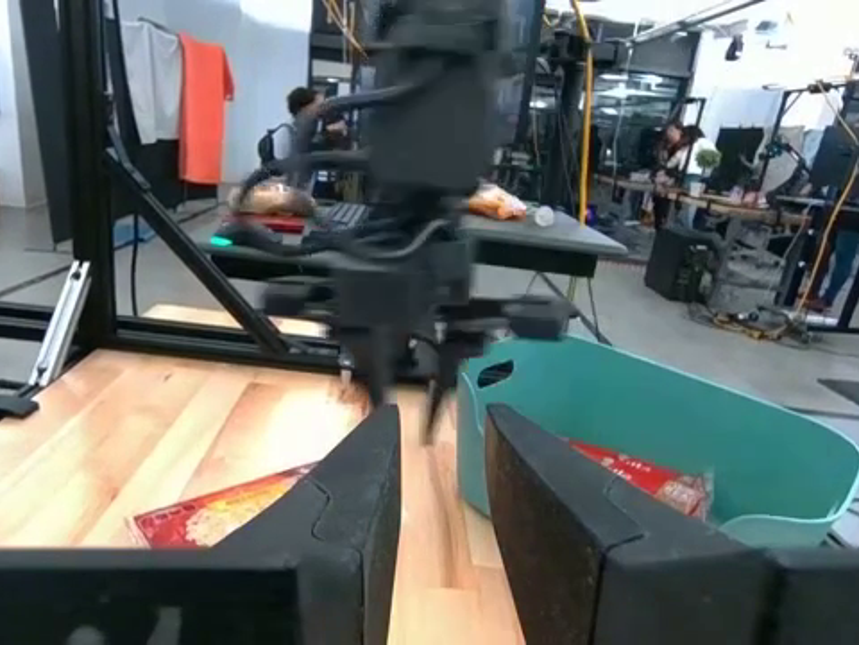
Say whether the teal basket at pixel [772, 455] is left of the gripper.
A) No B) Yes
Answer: A
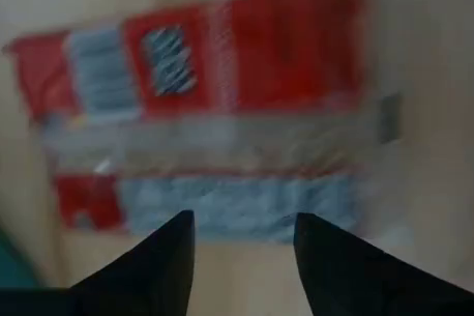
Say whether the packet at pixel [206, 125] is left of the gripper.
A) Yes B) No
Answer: A
